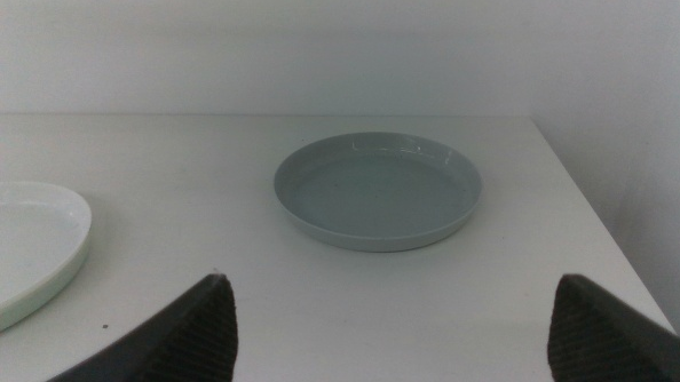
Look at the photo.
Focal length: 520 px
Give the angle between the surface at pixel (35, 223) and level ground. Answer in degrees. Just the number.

4

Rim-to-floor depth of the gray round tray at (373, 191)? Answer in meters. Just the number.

0.017

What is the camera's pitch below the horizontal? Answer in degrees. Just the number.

32

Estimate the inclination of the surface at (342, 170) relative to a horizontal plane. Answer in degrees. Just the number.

3

